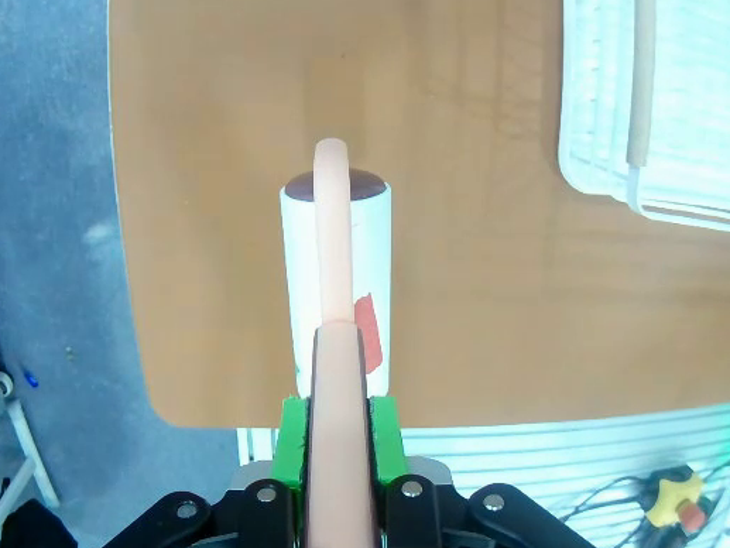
Input: which is nearer, the lint roller located at (370, 256) or pixel (68, 502)
Output: the lint roller located at (370, 256)
Input: How far does pixel (363, 293) lie from the point of view of this shot?
Output: 18.8 cm, roughly.
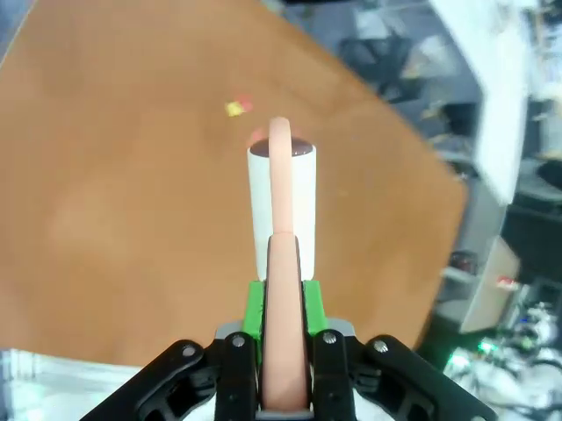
Input: which is nearer, the lint roller located at (300, 201) or the table located at (133, 194)
Output: the lint roller
Input: How far does pixel (85, 128) lie from the point of view of this shot?
Output: 32.0 cm, roughly.
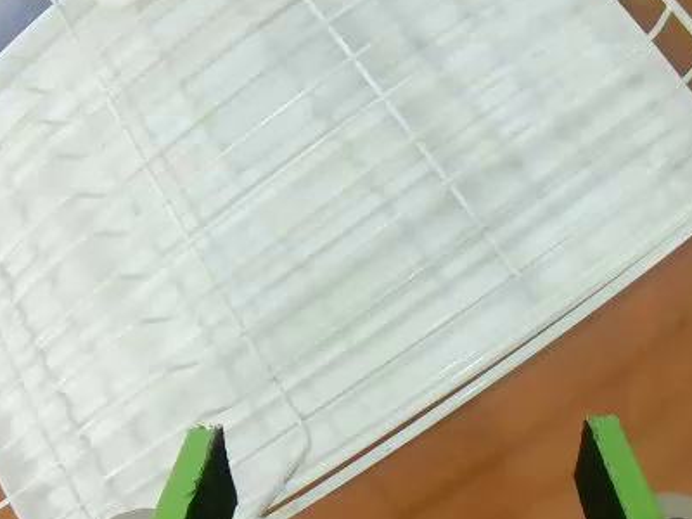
Input: which is nearer, pixel (658, 374) or pixel (177, 346)
Output: pixel (658, 374)
Input: How far does the rack located at (279, 184) lie from the point of view of this shot?
Output: 31.5 cm, roughly.
